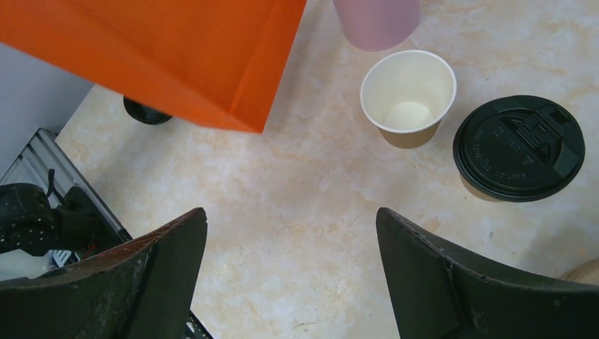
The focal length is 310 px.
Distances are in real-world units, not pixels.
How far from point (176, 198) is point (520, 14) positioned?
525 mm

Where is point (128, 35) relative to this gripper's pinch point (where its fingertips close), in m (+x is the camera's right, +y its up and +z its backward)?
(-0.114, 0.114, -0.059)

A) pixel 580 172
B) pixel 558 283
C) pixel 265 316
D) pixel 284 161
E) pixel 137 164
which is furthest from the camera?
pixel 137 164

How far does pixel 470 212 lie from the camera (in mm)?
328

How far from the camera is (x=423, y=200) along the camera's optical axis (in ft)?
1.142

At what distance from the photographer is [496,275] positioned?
73 millimetres

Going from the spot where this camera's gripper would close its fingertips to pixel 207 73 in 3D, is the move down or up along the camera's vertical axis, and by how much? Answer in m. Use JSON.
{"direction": "up", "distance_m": 0.106}

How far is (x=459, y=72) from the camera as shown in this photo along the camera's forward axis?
1.221ft

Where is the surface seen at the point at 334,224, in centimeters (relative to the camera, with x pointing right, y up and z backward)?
(4.3, -6.5, -37.8)

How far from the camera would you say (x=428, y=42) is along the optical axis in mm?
396

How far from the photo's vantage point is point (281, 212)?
40.6cm

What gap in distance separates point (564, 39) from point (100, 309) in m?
0.474

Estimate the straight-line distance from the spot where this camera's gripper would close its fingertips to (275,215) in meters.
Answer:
0.264

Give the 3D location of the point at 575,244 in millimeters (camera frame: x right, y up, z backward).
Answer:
(264, -70, -290)

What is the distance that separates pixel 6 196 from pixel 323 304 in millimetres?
437

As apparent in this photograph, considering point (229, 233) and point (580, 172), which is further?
point (229, 233)

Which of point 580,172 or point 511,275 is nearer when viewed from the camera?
point 511,275

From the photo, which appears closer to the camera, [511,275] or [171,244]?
[511,275]

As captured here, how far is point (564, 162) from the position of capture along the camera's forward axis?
0.223 metres

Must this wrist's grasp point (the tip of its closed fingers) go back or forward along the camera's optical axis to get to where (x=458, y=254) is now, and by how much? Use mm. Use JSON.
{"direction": "back", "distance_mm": 59}

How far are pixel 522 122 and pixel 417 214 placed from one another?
143mm

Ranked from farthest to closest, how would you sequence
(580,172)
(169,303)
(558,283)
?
(580,172) → (169,303) → (558,283)

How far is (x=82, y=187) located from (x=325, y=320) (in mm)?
496

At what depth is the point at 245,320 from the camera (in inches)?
15.15

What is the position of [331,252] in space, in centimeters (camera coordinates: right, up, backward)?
(3.8, -9.8, -37.0)

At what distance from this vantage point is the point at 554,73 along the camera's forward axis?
335 mm

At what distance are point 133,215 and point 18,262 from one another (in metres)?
0.269
